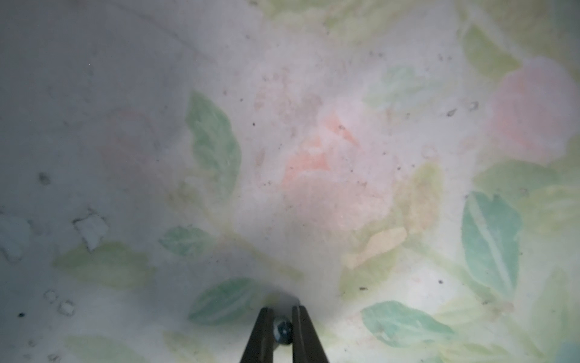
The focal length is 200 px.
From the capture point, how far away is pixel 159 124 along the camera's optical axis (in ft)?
0.251

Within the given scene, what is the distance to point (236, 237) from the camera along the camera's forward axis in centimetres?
8.8

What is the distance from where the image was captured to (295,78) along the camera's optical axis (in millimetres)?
73

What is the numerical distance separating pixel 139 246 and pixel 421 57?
0.430 ft

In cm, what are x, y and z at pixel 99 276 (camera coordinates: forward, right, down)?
(9.1, -8.4, 3.5)

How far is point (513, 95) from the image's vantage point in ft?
0.247

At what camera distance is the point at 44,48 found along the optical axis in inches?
2.75

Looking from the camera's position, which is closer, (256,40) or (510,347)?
(256,40)

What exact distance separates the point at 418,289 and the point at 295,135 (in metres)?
0.088

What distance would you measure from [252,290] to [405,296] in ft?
0.236

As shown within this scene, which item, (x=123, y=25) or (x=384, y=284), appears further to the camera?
(x=384, y=284)

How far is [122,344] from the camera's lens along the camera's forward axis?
0.330ft

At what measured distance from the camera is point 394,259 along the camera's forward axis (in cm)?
9.1

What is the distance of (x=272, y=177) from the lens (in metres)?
0.082

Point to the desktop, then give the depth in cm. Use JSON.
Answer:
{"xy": [313, 188], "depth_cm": 8.3}

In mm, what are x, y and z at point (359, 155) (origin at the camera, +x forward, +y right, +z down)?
(80, 30, -13)

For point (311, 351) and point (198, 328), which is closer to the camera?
point (311, 351)

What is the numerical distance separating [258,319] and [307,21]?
10.7 cm
